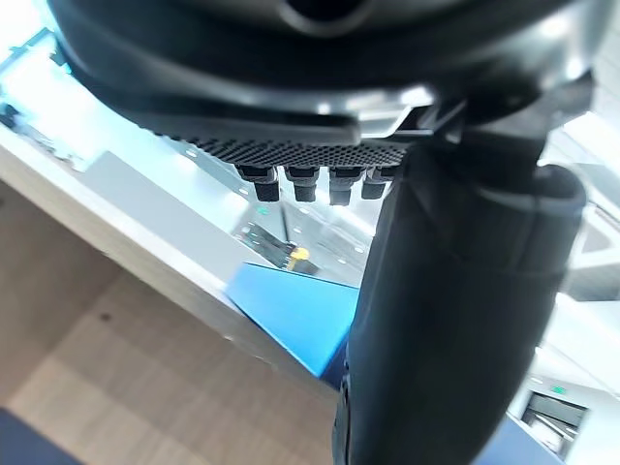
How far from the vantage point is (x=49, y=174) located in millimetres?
179

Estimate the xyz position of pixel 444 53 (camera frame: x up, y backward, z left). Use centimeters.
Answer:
(2.6, -4.0, -1.6)

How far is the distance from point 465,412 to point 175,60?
0.08 meters

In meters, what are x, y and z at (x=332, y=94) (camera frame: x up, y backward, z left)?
(0.023, -0.045, -0.001)

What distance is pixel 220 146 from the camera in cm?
6.9

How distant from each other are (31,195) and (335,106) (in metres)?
0.25

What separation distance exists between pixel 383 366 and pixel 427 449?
20 mm

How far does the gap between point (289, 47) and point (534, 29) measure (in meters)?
0.03

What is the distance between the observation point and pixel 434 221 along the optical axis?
4.8 cm

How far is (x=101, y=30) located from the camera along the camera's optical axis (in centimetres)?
4.0

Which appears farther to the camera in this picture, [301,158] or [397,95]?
[301,158]

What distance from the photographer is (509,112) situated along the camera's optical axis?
0.145ft

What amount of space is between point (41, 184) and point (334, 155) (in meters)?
0.21

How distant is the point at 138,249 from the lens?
0.18 m

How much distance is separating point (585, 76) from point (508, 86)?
0.47 inches

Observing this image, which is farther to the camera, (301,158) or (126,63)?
(301,158)

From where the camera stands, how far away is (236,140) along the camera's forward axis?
0.06 meters

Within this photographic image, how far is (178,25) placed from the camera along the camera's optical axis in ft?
0.13

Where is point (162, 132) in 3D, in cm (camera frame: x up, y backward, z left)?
(2.2, -5.7, 3.1)

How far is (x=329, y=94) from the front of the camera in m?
0.04
